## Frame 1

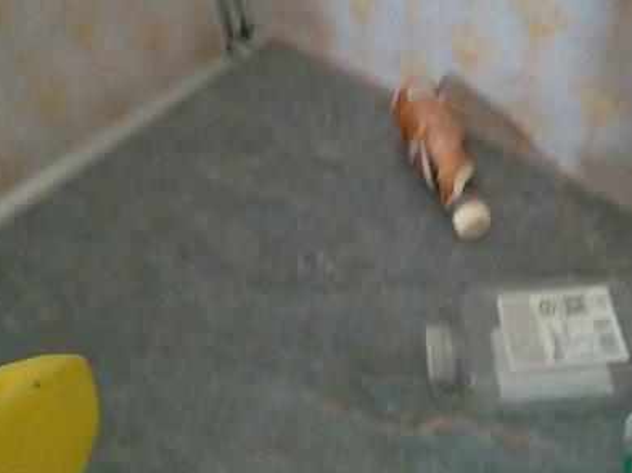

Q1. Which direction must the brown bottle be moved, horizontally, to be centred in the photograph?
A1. left

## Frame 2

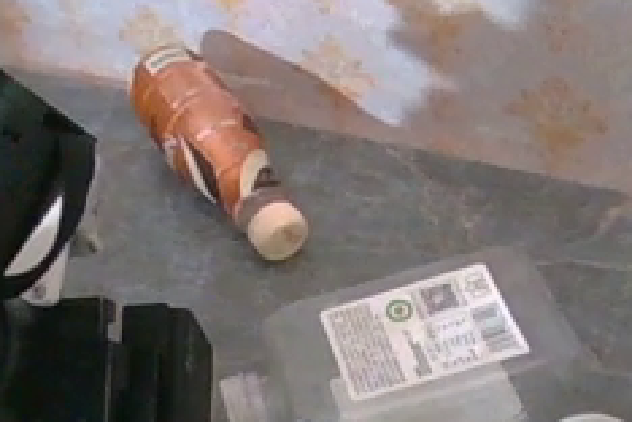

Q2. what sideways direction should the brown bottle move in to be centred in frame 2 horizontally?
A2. right

